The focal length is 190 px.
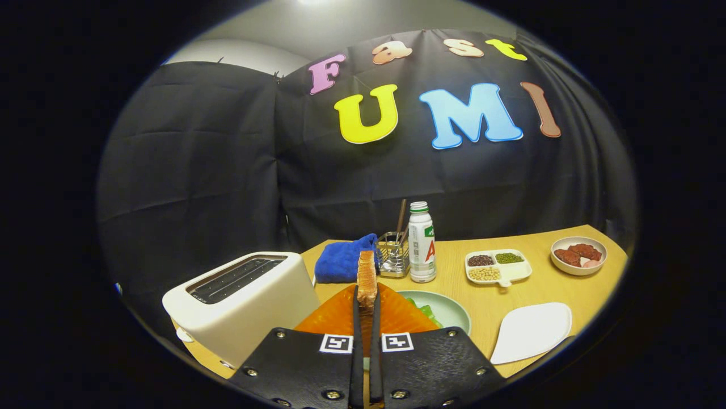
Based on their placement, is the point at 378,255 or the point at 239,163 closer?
the point at 378,255

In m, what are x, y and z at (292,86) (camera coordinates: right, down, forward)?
(-0.505, -0.943, 0.861)

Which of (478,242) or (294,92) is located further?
(294,92)

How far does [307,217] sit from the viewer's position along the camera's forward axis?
955mm

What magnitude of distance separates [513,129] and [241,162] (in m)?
1.257

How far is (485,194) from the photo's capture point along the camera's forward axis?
561 mm

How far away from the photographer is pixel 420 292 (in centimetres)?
28.9

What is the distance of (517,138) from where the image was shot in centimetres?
44.8

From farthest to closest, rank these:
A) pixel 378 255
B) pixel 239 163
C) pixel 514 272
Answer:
pixel 239 163
pixel 378 255
pixel 514 272

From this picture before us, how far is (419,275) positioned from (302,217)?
767mm

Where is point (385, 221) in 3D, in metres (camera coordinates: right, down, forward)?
(0.066, 0.048, 0.758)

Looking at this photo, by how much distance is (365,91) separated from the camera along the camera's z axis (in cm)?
69.8

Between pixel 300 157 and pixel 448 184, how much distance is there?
745 millimetres

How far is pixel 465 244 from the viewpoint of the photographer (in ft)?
1.742

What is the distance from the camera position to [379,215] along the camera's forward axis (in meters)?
0.768

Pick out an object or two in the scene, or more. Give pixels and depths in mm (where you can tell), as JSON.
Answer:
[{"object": "pale green plate", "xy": [454, 312], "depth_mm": 230}, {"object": "bowl", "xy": [578, 255]}, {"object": "white tray", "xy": [530, 331]}, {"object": "table", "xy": [493, 301], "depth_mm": 241}, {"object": "blue cloth", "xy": [342, 260], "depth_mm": 440}, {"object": "bottle", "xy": [421, 243], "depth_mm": 372}]

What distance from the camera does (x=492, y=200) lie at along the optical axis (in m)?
0.555

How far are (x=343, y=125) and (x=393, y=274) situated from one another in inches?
29.35
